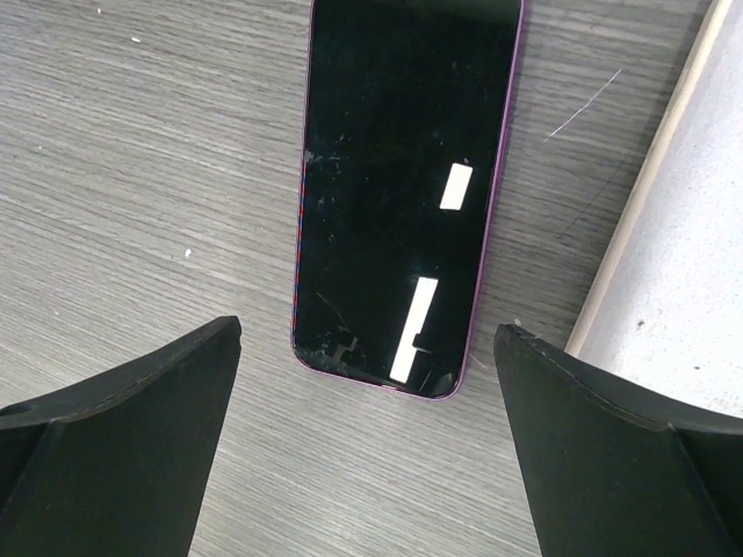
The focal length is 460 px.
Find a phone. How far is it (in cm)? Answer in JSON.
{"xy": [411, 76], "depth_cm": 15.5}
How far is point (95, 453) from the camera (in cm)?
7.4
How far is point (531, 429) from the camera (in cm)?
11.7
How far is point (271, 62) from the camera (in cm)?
17.2
